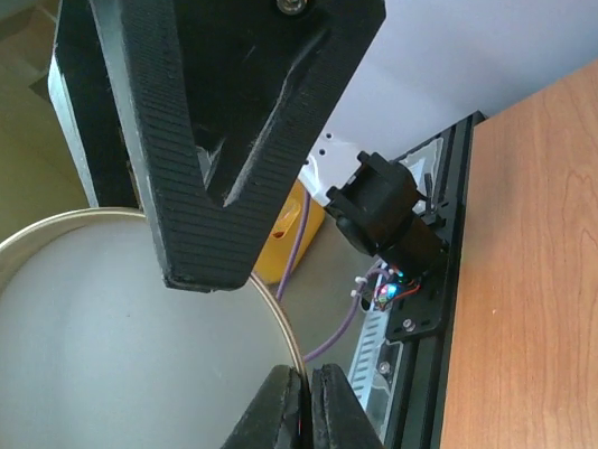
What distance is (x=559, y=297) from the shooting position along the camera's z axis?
344 millimetres

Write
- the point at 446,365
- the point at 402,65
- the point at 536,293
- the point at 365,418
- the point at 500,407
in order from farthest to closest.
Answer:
the point at 402,65 → the point at 446,365 → the point at 536,293 → the point at 500,407 → the point at 365,418

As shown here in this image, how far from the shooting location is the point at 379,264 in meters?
0.580

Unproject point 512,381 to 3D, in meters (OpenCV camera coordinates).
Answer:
(0.162, 0.119, 0.326)

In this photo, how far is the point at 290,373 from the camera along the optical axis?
3.44 inches

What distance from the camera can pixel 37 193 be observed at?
239.6 cm

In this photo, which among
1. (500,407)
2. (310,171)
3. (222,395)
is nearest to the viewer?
(222,395)

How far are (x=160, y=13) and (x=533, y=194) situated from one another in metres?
0.454

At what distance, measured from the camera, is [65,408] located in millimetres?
100

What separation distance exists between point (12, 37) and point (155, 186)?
2.828 m

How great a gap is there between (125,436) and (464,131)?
2.142ft

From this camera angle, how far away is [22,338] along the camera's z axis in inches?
3.96

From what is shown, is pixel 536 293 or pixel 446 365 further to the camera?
pixel 446 365

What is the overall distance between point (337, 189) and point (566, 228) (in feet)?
0.686

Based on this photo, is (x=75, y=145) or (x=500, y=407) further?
(x=500, y=407)

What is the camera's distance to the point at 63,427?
10.0 cm

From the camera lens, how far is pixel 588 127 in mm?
454

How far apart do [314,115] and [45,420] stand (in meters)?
0.093

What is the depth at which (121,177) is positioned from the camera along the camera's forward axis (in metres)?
0.116

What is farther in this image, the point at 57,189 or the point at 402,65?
the point at 57,189

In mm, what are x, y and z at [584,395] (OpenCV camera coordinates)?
(188, 113, 280)

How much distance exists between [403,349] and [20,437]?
15.34 inches

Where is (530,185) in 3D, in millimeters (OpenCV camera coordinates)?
(245, -42, 460)
